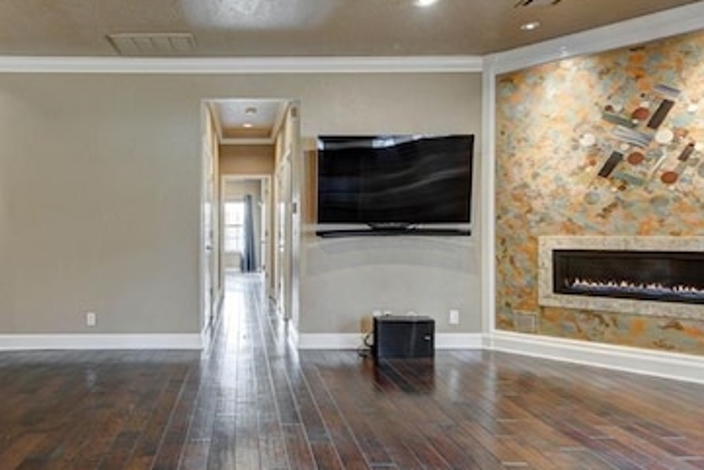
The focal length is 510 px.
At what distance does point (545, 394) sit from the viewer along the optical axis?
401 cm

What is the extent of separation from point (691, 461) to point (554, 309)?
7.61ft

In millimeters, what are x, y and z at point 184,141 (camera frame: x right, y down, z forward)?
(-1702, -938, 4937)

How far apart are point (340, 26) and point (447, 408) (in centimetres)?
308

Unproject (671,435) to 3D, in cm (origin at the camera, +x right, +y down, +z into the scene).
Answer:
(175, 115, 334)

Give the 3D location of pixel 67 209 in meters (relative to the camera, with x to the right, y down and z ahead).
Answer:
(-2.85, -0.26, 4.67)

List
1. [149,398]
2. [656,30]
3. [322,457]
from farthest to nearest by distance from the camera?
[656,30], [149,398], [322,457]

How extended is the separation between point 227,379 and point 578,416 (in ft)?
7.83

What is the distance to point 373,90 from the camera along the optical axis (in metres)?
5.36

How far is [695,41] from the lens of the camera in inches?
185

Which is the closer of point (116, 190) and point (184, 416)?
point (184, 416)

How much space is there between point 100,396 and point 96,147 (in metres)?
2.60

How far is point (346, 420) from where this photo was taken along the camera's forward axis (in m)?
3.19

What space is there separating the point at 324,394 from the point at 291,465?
3.85 ft

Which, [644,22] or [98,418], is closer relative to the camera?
[98,418]

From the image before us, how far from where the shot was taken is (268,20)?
4122 mm

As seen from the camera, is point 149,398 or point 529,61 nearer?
point 149,398

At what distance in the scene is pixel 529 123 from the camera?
5356 mm

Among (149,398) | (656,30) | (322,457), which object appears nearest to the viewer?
(322,457)

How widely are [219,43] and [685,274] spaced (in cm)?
432

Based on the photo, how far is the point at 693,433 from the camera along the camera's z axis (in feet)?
11.1

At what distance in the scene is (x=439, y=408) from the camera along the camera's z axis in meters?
3.54

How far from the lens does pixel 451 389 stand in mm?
4024
